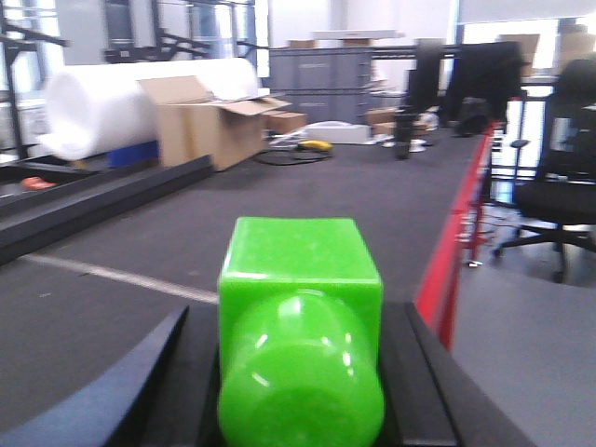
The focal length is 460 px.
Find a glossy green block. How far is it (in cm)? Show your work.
Pixel: (301, 279)
Edges: (219, 331), (379, 331)
Size in the image = 379 - 219 = 160 px
Real size ~ 3.3 cm
Depth = focal length * real size / size in the image = 460 * 3.3 / 160 = 9.5 cm
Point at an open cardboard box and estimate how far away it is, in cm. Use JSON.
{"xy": [201, 121], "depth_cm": 121.3}
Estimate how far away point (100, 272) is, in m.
0.866
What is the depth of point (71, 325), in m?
0.738
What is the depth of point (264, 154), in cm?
150.6
